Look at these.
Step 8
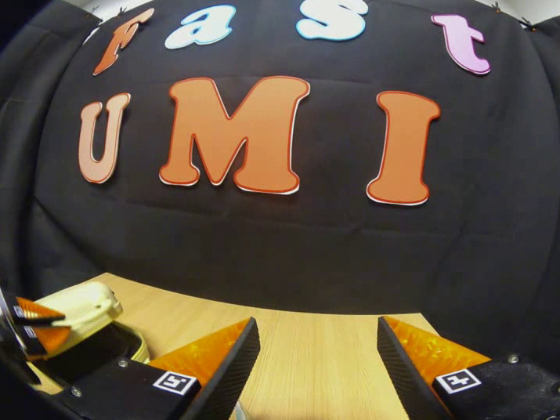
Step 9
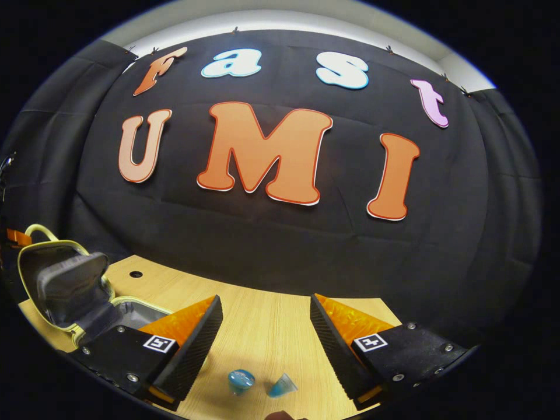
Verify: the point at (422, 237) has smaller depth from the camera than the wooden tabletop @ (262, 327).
No.

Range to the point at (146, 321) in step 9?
Around 29.4 centimeters.

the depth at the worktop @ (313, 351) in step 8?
Around 47.5 centimeters.

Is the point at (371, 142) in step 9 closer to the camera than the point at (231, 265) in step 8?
Yes.

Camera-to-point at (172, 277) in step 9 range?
Around 54.2 centimeters.

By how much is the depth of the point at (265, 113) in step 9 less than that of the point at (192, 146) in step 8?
9.1 centimeters.

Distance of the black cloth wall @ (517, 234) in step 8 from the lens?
Around 47.5 centimeters.

